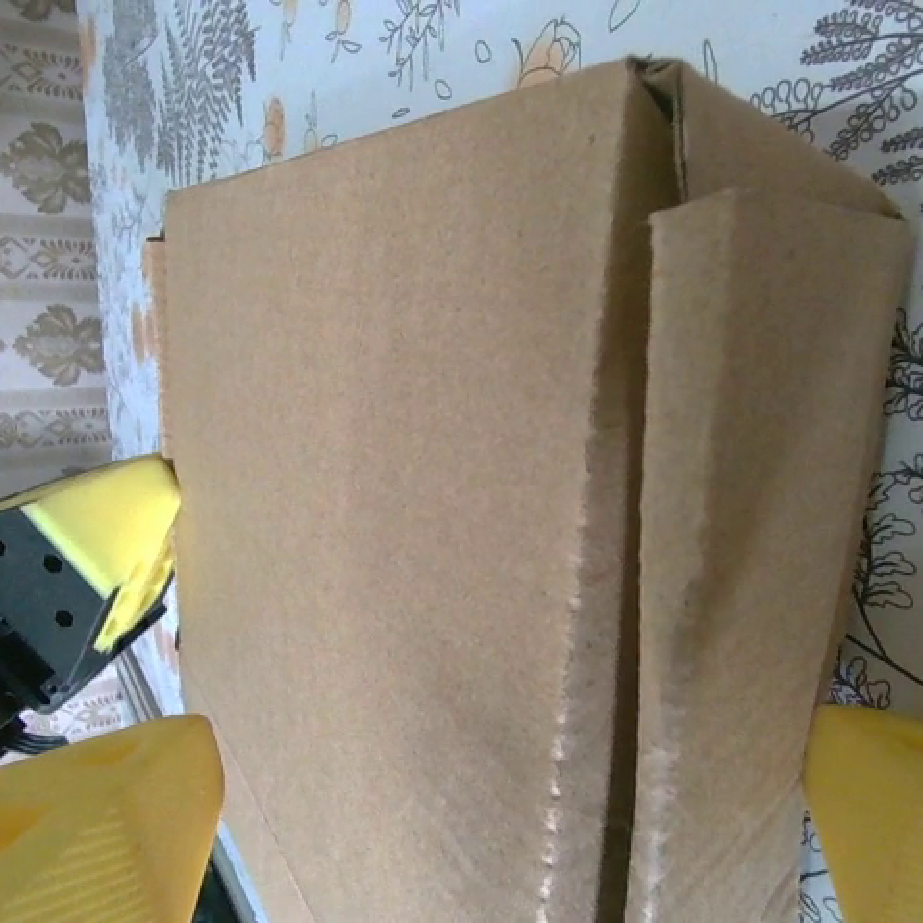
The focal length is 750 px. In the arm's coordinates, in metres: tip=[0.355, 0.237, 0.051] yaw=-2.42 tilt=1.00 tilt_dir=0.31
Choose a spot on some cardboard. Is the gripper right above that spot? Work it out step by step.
Cardboard: pixel (406, 354)
Where the gripper would land: (513, 747)
Gap right in the image ≈ -0.010 m
Gap up in the image ≈ 0.049 m
Image right, in the arm's axes = (cos(yaw), sin(yaw)) = (cos(-2.42), sin(-2.42)) = (-0.751, -0.661)
Image up, in the arm's axes = (-sin(yaw), cos(yaw)) = (0.661, -0.751)
Move = gap right × image right + gap up × image up = -0.010 × (-0.751, -0.661) + 0.049 × (0.661, -0.751) = (0.040, -0.030) m
Target = tip + move = (0.355, 0.237) + (0.040, -0.030) = (0.395, 0.207) m
Length of the move = √(0.040² + (-0.030)²) = 0.050 m
Lined up (within 0.02 m)? 0.050 ≥ 0.02, so no
